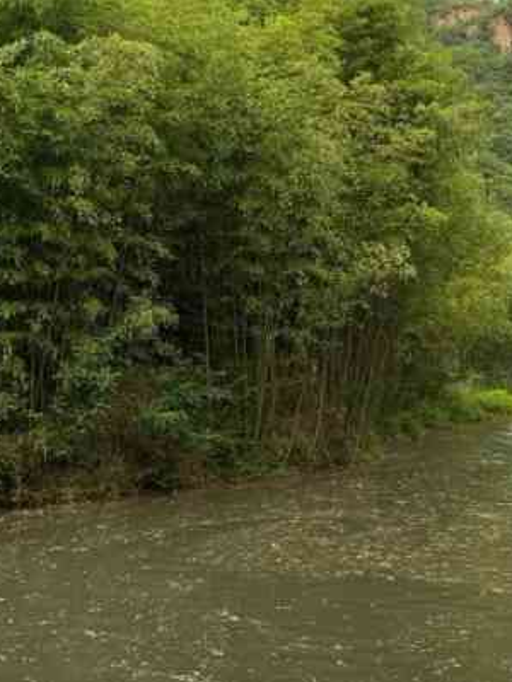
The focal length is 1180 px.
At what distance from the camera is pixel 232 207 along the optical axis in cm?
1810

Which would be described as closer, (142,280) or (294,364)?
(142,280)

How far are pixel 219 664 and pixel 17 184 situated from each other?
8.27 meters

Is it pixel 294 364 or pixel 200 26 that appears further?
pixel 294 364

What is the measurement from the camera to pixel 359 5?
21663mm

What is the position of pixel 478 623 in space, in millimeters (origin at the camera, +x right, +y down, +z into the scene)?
(1846, 2332, 9886)

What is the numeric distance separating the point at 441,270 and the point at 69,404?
32.5 feet

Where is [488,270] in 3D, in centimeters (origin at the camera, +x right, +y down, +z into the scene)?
(562, -172, 2830)

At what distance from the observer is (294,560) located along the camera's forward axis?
41.9 ft

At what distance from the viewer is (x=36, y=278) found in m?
15.7

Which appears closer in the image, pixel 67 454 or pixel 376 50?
pixel 67 454

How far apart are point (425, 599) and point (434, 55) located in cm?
1442

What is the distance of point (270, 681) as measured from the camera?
8.50m

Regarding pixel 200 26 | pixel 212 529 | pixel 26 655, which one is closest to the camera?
pixel 26 655

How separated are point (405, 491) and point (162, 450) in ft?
12.2

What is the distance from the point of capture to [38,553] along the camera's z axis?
43.5 ft

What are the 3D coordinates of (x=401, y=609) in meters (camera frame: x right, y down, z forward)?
(1.28, 2.35, 10.46)

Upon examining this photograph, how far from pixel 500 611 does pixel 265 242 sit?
8.97m

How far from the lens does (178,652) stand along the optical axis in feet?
30.5

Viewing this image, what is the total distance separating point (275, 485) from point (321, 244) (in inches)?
157

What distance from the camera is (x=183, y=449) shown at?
710 inches

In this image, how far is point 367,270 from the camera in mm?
19571

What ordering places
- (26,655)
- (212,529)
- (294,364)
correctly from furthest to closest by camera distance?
(294,364) > (212,529) > (26,655)
